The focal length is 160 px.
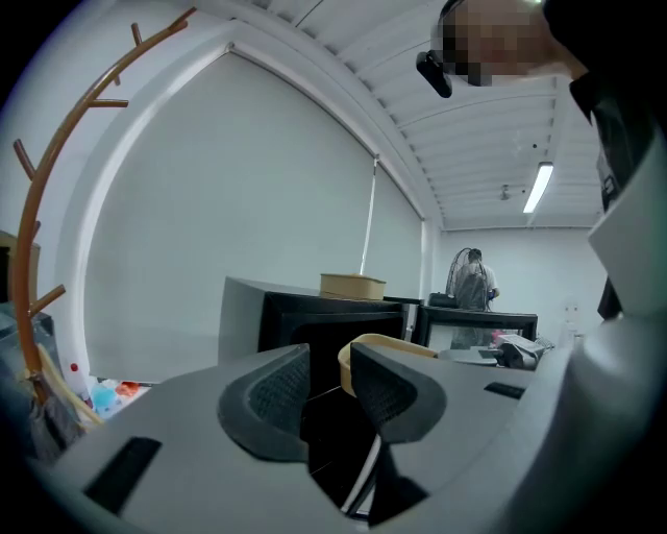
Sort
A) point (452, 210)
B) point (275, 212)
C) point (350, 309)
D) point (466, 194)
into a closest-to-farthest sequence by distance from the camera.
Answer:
point (350, 309)
point (275, 212)
point (466, 194)
point (452, 210)

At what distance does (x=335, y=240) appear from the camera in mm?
1152

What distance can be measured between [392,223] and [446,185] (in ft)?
4.663

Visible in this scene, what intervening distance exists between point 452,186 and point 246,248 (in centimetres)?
298.1

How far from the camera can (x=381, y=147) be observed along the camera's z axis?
1.415m

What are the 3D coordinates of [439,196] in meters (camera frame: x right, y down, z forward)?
(1.968, -1.265, 2.350)

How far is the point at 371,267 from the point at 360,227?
400 mm

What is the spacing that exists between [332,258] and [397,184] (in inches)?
60.55

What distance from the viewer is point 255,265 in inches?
30.49

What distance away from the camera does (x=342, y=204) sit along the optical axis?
1197 millimetres

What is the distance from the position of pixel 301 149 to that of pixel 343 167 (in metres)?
0.415

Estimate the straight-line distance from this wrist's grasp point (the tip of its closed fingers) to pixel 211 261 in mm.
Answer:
755

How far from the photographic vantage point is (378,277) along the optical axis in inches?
62.28

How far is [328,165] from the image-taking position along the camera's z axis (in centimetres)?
108.7

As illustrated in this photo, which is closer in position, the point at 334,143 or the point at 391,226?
the point at 334,143

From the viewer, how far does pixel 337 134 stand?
1138 millimetres

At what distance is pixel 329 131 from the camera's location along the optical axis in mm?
1081

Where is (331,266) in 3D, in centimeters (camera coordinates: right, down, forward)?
(1.9, -0.5, 113.8)

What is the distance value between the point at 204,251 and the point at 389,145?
6.333ft

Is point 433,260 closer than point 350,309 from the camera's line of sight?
No

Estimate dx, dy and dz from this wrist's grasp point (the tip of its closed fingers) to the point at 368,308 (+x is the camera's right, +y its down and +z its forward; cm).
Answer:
(6.0, 1.8, 15.4)

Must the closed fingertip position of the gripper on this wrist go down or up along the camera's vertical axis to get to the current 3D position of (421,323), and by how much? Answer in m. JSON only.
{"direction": "down", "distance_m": 0.077}

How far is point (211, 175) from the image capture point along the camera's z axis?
0.582m

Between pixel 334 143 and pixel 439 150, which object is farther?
pixel 439 150

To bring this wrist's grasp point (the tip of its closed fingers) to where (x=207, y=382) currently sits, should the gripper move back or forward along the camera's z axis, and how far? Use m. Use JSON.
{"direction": "back", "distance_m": 0.058}

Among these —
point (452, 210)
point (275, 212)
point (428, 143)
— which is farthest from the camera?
point (452, 210)

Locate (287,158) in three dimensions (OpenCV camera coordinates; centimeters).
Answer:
(-26.2, -68.1, 85.1)
